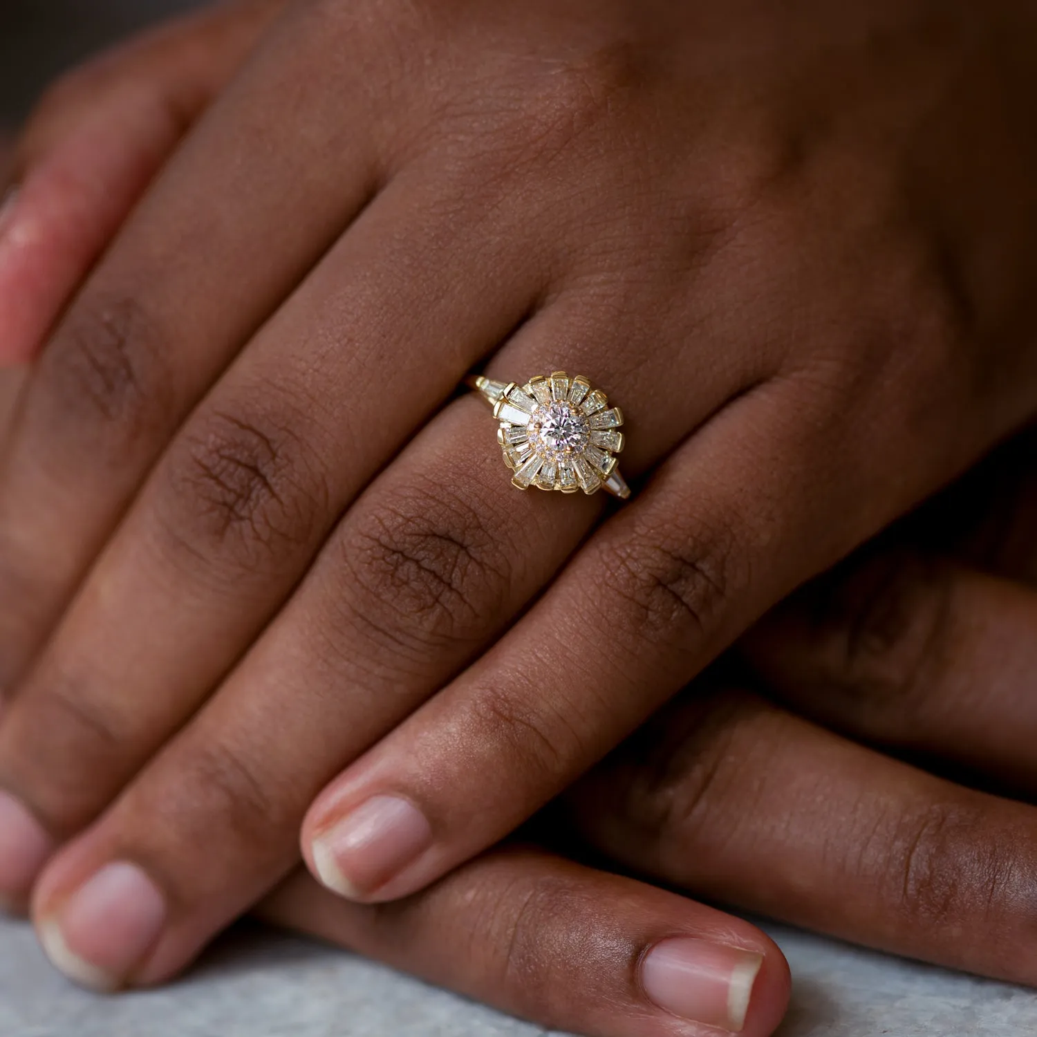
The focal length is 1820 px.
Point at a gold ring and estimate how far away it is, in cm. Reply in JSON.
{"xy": [557, 433], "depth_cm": 16.9}
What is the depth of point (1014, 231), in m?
0.19
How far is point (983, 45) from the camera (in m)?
0.20
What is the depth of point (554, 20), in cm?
18.5
